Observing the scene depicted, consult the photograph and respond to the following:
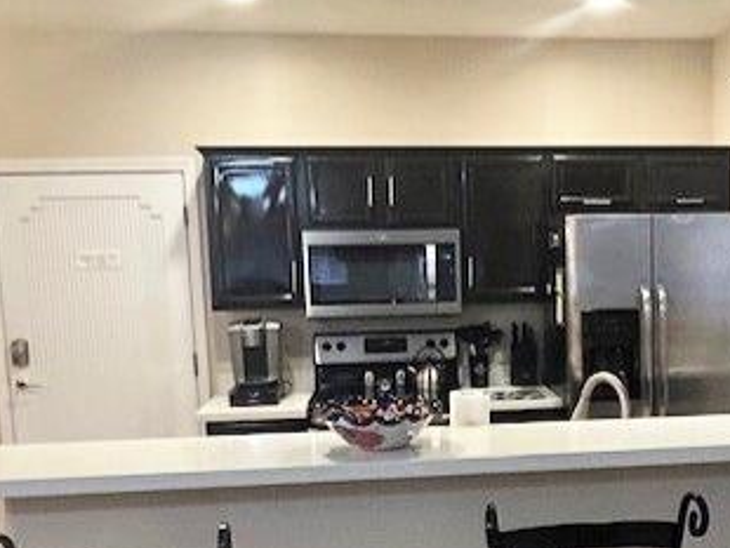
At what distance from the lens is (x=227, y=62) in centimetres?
487

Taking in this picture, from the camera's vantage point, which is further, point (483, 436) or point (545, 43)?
point (545, 43)

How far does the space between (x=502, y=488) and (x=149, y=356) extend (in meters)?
3.04

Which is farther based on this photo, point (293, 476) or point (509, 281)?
point (509, 281)

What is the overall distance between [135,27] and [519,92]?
1.88 metres

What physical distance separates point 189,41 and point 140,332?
1467 millimetres

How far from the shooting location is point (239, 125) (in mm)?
4875

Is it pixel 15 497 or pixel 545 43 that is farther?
pixel 545 43

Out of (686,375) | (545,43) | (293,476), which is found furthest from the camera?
(545,43)

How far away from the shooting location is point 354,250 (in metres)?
4.46

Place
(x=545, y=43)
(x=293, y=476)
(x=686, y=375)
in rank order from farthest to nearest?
(x=545, y=43), (x=686, y=375), (x=293, y=476)

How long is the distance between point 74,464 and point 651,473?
1.36 meters

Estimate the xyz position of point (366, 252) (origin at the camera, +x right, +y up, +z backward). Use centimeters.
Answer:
(2, 9, -447)

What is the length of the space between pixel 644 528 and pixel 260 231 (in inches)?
120

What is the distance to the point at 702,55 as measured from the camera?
4.77 m

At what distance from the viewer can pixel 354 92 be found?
4.84m

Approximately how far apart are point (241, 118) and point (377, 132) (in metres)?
0.68

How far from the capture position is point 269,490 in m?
2.20

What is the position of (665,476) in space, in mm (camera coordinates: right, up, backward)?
(743, -503, -2183)

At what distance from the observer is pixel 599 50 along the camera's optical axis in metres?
4.80

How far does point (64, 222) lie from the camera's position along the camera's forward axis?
4.90 meters

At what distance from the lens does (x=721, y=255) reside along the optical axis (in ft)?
13.2

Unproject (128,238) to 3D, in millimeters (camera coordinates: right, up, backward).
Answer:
(-1151, 160, -4886)
